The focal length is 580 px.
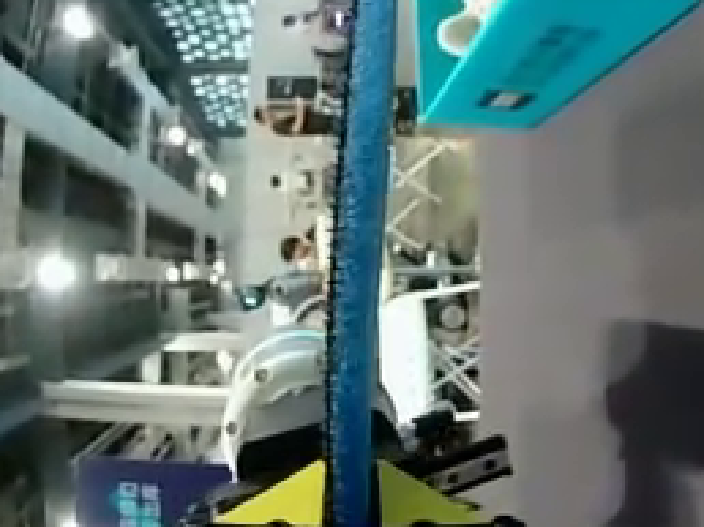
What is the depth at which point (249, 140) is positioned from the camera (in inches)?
288.24

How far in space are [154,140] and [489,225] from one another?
7699 millimetres

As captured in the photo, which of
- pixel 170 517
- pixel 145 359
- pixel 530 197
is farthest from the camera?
pixel 145 359

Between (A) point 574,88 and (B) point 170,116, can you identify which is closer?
(A) point 574,88

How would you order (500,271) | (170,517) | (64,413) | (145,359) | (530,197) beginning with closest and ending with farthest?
(530,197) < (500,271) < (170,517) < (64,413) < (145,359)

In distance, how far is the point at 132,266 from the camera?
7503 millimetres

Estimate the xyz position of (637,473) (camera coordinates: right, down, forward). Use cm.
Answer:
(24.9, 18.5, 43.6)

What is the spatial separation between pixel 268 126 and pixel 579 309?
6.851 metres

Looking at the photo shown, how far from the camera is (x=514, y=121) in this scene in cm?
64.9

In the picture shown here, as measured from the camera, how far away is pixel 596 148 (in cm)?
52.2

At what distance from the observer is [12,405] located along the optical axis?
5.931 metres

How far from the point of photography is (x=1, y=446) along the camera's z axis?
5.797 metres

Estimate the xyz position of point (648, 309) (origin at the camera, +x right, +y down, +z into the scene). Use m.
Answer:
(0.249, 0.040, 0.438)

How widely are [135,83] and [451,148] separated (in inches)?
216.99

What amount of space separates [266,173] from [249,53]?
1.613m

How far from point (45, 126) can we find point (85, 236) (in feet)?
5.256

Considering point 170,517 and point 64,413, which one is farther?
point 64,413

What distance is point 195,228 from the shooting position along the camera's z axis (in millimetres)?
7759

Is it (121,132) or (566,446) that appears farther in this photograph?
(121,132)

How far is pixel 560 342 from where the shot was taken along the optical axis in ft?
2.011

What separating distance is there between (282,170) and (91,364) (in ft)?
12.109

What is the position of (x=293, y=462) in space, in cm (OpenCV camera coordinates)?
(-2.3, 7.8, 21.4)

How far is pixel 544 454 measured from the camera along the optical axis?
2.101 ft
